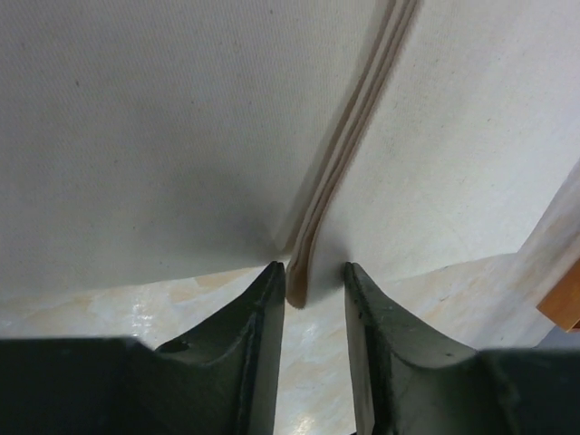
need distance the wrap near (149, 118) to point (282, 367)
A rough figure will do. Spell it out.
One hundred eighty-three millimetres.

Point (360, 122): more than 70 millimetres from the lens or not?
Yes.

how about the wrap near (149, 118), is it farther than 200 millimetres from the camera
No.

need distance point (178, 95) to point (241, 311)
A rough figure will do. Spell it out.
Sixty-three millimetres.

